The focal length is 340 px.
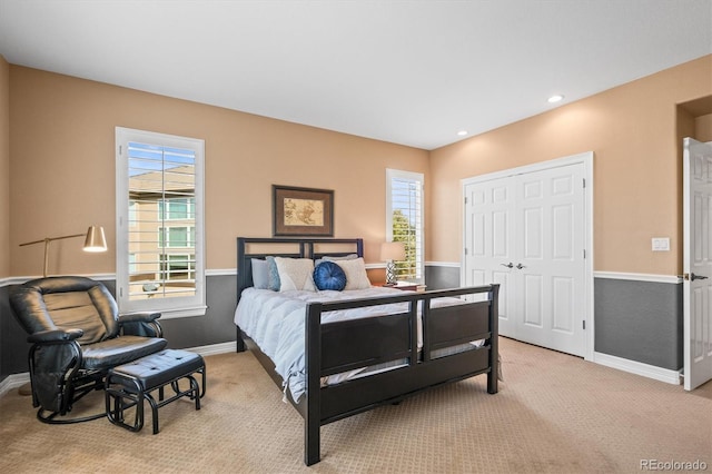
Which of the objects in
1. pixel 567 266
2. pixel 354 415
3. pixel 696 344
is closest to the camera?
pixel 354 415

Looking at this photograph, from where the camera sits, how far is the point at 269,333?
9.09 feet

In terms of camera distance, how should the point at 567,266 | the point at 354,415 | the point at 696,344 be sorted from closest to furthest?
1. the point at 354,415
2. the point at 696,344
3. the point at 567,266

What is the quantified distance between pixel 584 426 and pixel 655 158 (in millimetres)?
2552

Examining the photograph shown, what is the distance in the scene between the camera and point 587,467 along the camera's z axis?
192cm

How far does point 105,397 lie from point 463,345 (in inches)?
112

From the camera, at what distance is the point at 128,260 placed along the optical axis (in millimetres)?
3441

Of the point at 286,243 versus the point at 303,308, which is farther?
the point at 286,243

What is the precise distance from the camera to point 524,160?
4.34m

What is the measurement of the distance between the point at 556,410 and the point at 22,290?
4176 millimetres

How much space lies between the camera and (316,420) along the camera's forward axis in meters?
1.99

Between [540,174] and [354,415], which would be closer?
[354,415]

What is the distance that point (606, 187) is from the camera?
3.56m

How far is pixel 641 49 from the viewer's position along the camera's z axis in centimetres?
279

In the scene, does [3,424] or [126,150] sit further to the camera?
[126,150]

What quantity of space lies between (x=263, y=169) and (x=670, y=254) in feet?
14.1

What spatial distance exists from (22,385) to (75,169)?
1.97 meters

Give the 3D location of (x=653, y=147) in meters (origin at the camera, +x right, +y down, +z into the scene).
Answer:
(2.82, -0.85, 3.22)

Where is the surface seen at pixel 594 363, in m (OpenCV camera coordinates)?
(2.52, 1.33, 3.59)

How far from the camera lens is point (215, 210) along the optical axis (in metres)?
3.92

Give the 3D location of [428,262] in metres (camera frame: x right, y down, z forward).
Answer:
(1.23, 0.42, 5.75)

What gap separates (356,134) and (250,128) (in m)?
1.53

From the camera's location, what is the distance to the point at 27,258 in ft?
10.0
